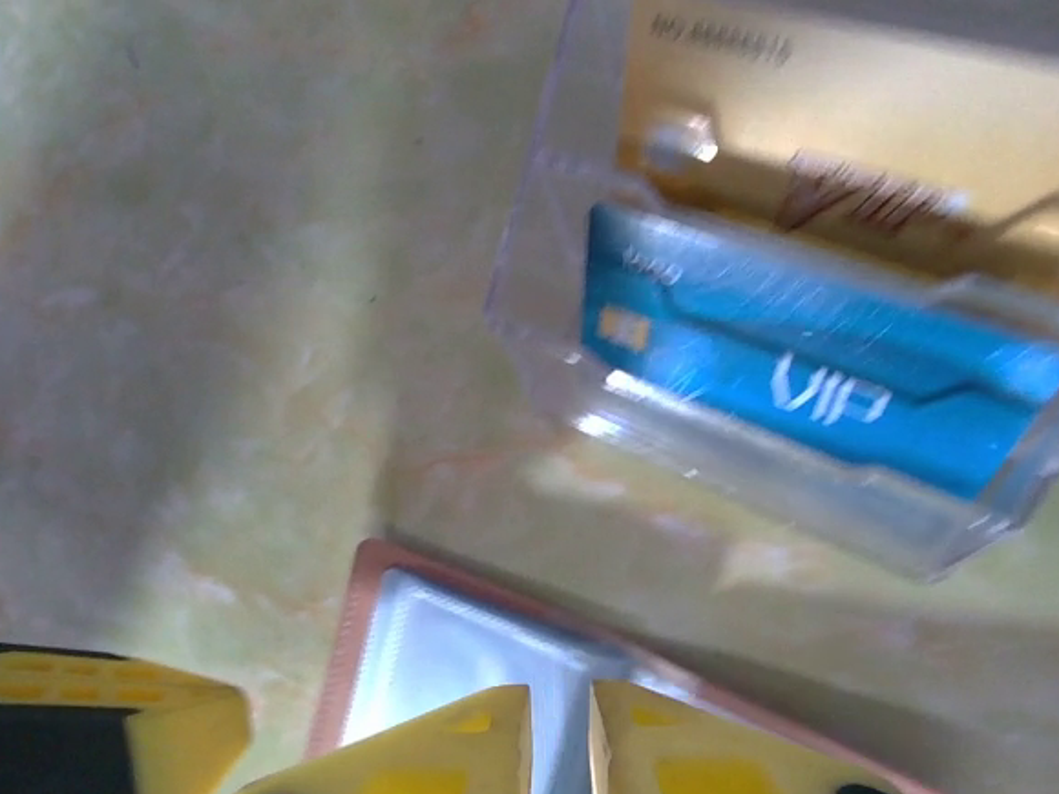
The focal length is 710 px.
The blue credit card at <787, 338> sits 132 mm from the camera.
At its longest, the blue credit card at <787, 338> measures roughly 84 mm.
